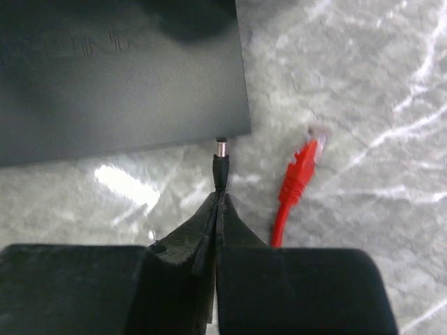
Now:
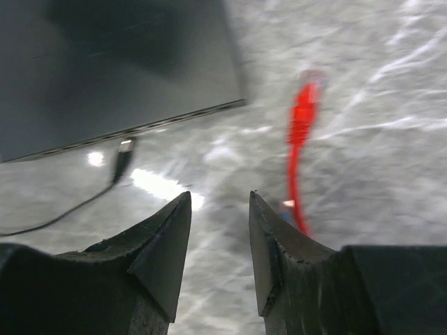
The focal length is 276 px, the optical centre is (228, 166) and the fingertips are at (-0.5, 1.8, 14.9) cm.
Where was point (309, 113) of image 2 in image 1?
[307, 172]
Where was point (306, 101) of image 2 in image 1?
[307, 160]
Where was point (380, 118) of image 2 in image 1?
[374, 184]
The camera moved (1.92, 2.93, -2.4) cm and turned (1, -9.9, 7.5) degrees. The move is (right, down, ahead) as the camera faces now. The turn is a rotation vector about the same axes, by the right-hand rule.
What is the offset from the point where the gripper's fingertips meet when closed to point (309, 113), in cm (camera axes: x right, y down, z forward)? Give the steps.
Same point in image 1: (307, 172)
Lens distortion: small
Corrected for the turn = (307, 172) rotated by (-1, 9.9, -7.5) degrees = (362, 163)
Shift in x = 362 - 309 = 53 px
Pixels from centre = 362 - 228 = 134 px
Depth = (focal length × move right - pixels from centre × move ahead) / shift = (276 × 1.92 - 134 × (-2.4)) / 53 = (529.92 - (-321.6)) / 53 = 851.52 / 53 = 16.1 cm
Right of the camera = (x - centre x) × depth / focal length = (309 - 228) × 16.1 / 276 = 4.7 cm
Down from the camera = (y - centre y) × depth / focal length = (113 - 166) × 16.1 / 276 = -3.1 cm
From the fingertips = (right, down, depth) - fingertips = (4.7, -3.1, 16.1) - (-0.5, 1.8, 14.9) = (5.2, -4.9, 1.2) cm
Is that point where the fingertips would close? no
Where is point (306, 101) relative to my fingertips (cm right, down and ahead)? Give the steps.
Same point in image 1: (307, 160)
Lens distortion: small
Corrected for the turn = (307, 160) rotated by (-1, 9.9, -7.5) degrees = (360, 150)
Shift in x = 360 - 306 = 54 px
Pixels from centre = 360 - 228 = 132 px
Depth = (focal length × move right - pixels from centre × move ahead) / shift = (276 × 1.92 - 132 × (-2.4)) / 54 = (529.92 - (-316.8)) / 54 = 846.72 / 54 = 15.7 cm
Right of the camera = (x - centre x) × depth / focal length = (306 - 228) × 15.7 / 276 = 4.4 cm
Down from the camera = (y - centre y) × depth / focal length = (101 - 166) × 15.7 / 276 = -3.7 cm
From the fingertips = (right, down, depth) - fingertips = (4.4, -3.7, 15.7) - (-0.5, 1.8, 14.9) = (4.9, -5.5, 0.8) cm
Is that point where the fingertips would close? no
